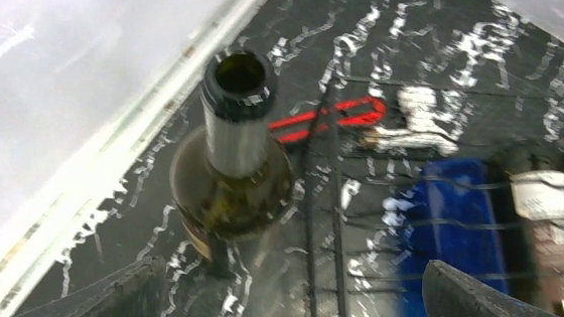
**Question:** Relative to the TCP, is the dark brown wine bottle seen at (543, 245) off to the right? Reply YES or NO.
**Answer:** YES

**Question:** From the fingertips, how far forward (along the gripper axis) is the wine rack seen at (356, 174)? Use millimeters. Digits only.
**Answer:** 259

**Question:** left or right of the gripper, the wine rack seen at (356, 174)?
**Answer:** right

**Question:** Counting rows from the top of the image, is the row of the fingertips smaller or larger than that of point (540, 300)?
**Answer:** smaller

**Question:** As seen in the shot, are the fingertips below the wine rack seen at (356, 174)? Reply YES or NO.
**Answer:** YES

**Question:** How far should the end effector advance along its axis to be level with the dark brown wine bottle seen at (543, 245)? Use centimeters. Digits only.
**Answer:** 15.5

